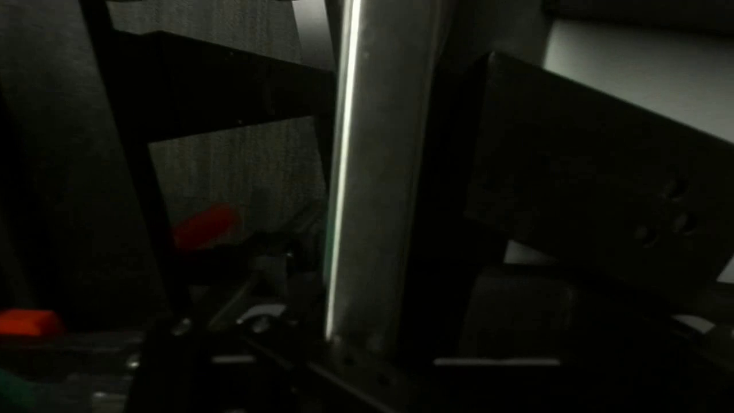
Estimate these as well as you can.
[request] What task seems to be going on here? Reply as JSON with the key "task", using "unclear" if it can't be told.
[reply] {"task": "unclear"}
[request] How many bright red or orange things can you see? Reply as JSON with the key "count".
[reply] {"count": 2}
[request] Taking the surface at (700, 125) as the reference, how far behind it is the surface at (269, 244) in depth? Answer in a sentence.
[reply] The surface at (269, 244) sits deeper in the scene than the surface at (700, 125), by 89 mm.
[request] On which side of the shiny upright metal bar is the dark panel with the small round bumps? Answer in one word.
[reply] right
[request] The surface at (580, 27) is how far from the camera? Tell me briefly.
[reply] The surface at (580, 27) is at a depth of 142 mm.
